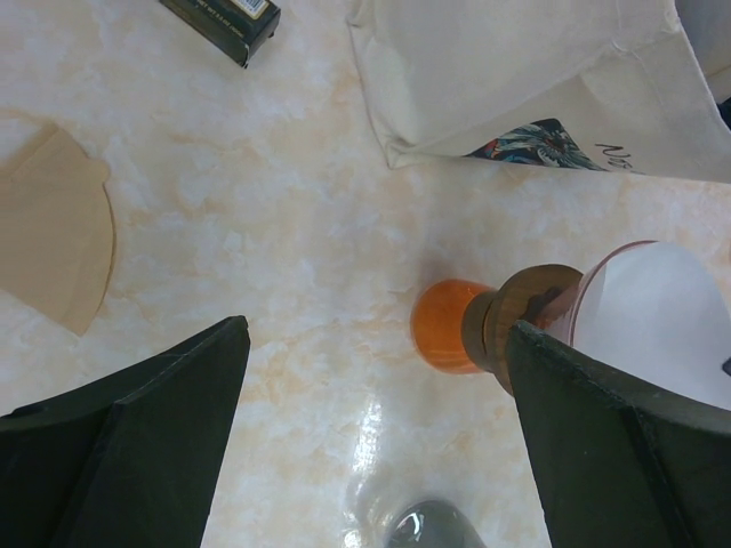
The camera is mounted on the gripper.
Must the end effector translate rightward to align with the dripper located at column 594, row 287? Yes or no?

Yes

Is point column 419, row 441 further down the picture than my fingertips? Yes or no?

Yes

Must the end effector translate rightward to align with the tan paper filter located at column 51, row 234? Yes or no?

No

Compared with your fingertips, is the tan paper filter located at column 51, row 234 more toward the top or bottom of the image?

Top

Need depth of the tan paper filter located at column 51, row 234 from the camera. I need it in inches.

About 12.8 in

